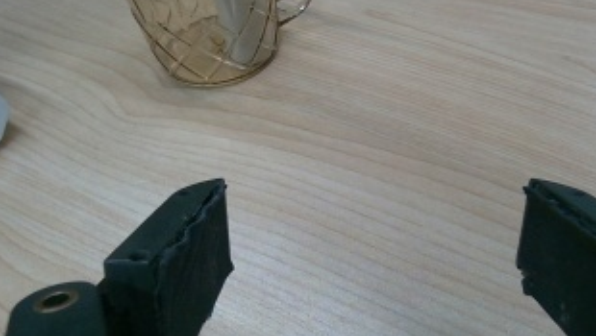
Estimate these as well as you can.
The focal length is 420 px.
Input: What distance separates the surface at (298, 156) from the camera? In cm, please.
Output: Somewhere near 19.3 centimeters.
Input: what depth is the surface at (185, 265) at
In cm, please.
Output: That's 7.5 centimeters.
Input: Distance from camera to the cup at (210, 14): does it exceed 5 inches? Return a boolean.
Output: true
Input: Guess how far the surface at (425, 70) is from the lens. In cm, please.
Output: Looks like 21.9 centimeters.
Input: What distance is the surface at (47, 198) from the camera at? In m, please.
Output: Around 0.196 meters.
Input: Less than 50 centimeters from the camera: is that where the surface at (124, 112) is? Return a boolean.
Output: true
